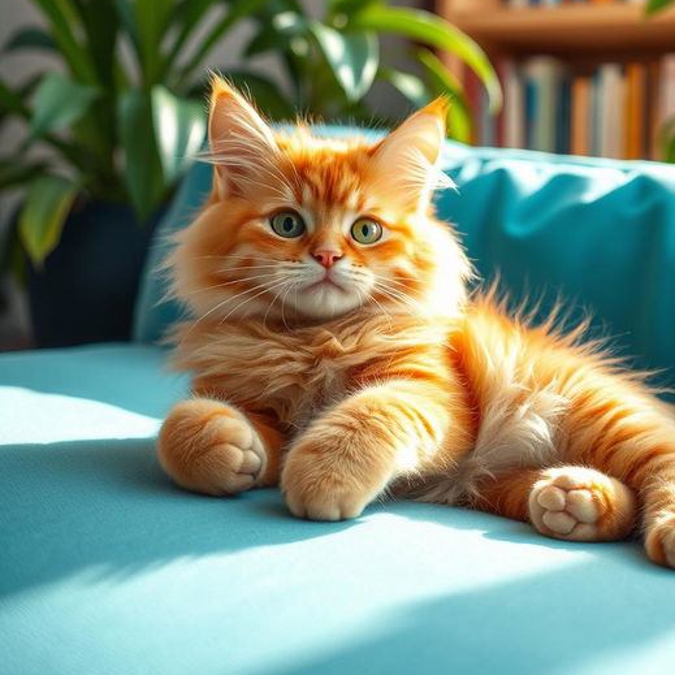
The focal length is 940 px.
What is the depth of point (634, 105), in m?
2.248
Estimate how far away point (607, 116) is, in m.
2.264
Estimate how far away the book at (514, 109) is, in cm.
234.8
